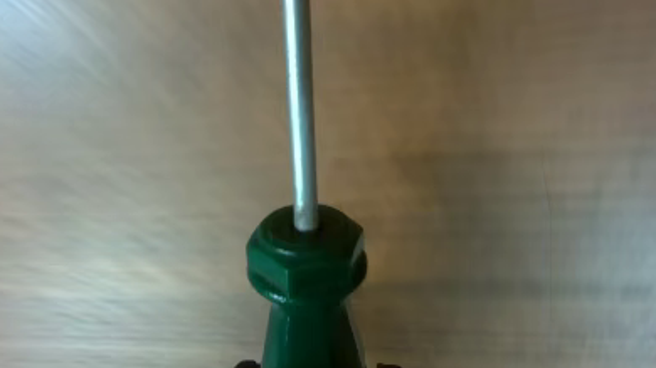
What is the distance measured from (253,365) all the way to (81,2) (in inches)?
2.64

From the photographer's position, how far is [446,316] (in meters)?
0.107

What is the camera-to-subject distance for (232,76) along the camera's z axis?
0.093 meters

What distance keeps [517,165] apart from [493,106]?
0.011 m

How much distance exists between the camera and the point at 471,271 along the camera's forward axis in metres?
0.101

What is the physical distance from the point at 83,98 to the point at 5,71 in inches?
0.60

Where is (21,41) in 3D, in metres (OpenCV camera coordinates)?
(-0.054, -0.025, 0.096)

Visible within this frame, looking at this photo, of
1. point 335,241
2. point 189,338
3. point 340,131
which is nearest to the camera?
point 335,241

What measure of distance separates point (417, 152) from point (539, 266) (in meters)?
0.031

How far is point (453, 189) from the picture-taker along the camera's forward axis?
0.095 metres

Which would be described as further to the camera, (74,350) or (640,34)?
(74,350)

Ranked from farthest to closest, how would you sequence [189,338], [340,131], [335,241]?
1. [189,338]
2. [340,131]
3. [335,241]

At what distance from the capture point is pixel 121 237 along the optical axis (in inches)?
4.35

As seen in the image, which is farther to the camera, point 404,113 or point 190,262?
point 190,262

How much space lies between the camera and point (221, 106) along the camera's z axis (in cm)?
9.5

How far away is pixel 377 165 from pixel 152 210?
4.6 centimetres

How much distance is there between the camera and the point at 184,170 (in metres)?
0.102

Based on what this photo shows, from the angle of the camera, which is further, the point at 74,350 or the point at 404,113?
the point at 74,350

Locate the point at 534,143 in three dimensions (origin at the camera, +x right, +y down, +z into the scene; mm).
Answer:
(34, -7, 89)

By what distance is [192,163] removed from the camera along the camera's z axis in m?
0.101

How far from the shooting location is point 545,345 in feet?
0.349

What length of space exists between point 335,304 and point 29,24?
72 mm

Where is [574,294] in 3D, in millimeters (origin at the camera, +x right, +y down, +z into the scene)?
(45, 20, 100)
